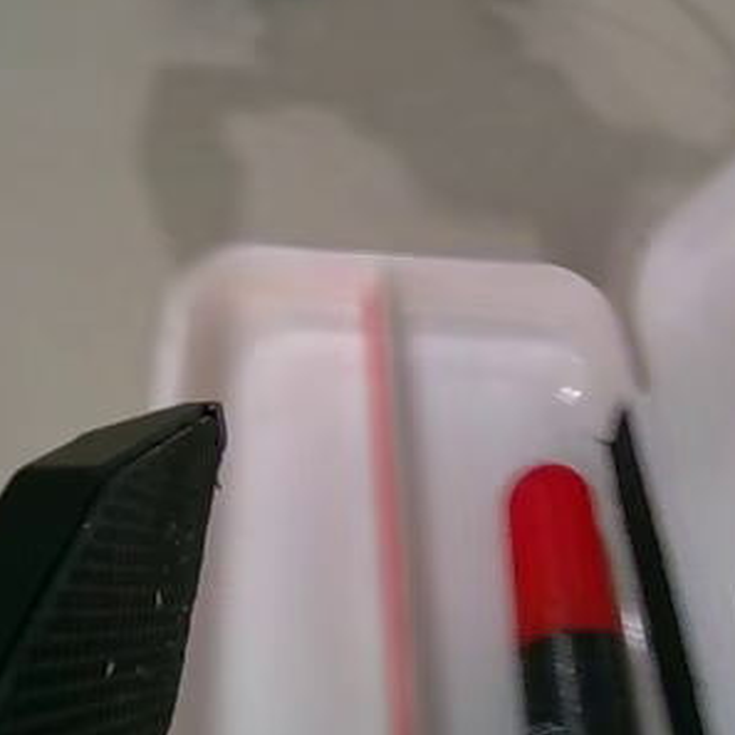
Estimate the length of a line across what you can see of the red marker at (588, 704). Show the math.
Actual size ≈ 1.5 cm
Edge pixels: (528, 712), (629, 699)
Size in pixels = √((629 − 528)² + (712 − 699)²) = 102 px
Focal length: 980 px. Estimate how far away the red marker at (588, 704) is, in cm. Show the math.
Depth = focal length × actual size / size in pixels = 980 × 1.5 / 102 = 14.4 cm
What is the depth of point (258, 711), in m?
0.141
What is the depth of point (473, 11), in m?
0.254
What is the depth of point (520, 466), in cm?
17.9
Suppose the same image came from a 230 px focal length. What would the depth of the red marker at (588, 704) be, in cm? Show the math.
Depth = focal length × actual size / size in pixels = 230 × 1.5 / 102 = 3.4 cm
